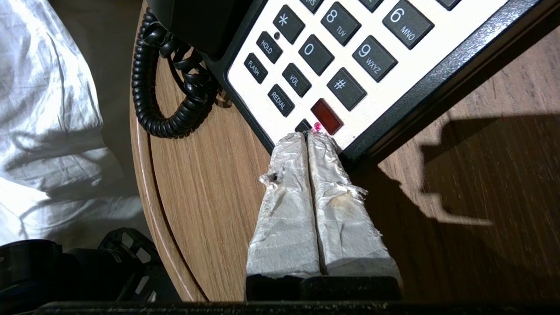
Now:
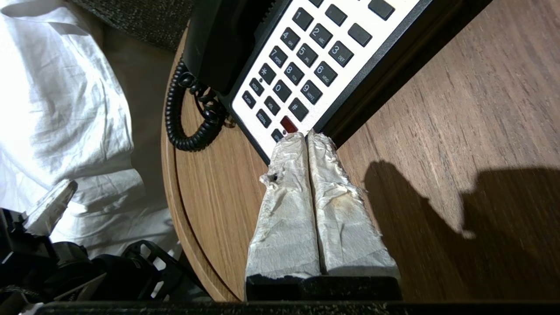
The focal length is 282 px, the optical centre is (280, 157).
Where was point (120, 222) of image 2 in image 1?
[96, 207]
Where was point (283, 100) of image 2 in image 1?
[318, 72]
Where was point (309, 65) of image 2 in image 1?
[372, 8]
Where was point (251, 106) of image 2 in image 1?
[259, 80]
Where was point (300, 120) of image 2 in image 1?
[349, 107]
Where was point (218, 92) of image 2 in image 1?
[206, 55]
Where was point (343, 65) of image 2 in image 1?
[449, 7]
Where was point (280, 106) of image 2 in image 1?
[311, 83]
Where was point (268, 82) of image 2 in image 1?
[291, 40]
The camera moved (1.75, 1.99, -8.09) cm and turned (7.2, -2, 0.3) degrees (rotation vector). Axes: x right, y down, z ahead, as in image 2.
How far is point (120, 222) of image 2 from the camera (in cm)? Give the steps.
Same point in image 1: (96, 207)
Lens distortion: small
Without the rotation = (96, 207) rotated by (-7.2, 2, -0.3) degrees = (105, 244)
Shift in y = 244 - 222 = 22 px
Pixels from centre = 244 - 157 = 87 px
Depth = (focal length * move down - pixels from centre * move ahead) / shift = (282 * 1.99 - 87 * (-8.09)) / 22 = (561.18 - (-703.83)) / 22 = 1265.01 / 22 = 57.5 cm
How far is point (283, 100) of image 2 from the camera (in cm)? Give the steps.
Same point in image 1: (318, 72)
Lens distortion: small
Without the rotation = (318, 72) rotated by (-7.2, 2, -0.3) degrees = (326, 109)
Shift in x = 326 - 283 = 43 px
Pixels from centre = 326 - 280 = 46 px
Depth = (focal length * move right - pixels from centre * move ahead) / shift = (282 * 1.75 - 46 * (-8.09)) / 43 = (493.5 - (-372.14)) / 43 = 865.64 / 43 = 20.1 cm
